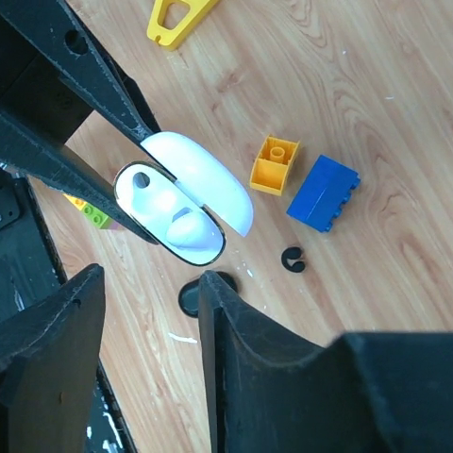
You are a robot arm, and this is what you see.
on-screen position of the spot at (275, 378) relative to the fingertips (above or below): below
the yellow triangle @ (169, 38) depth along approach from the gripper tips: 37 centimetres
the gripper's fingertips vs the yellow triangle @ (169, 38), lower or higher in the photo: lower
